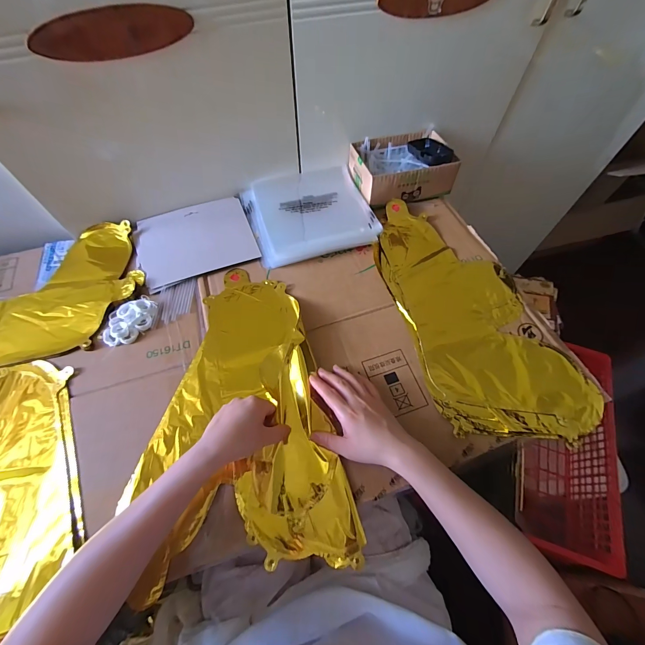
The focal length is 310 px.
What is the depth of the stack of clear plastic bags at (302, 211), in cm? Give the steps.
Edges: (252, 231), (366, 202)
Real span ≈ 22.6 cm
Span in pixels = sqrt((366 - 252)^2 + (231 - 202)^2) = 118 px
Depth = focal length * real span / span in pixels = 310 * 22.6 / 118 = 59.4 cm
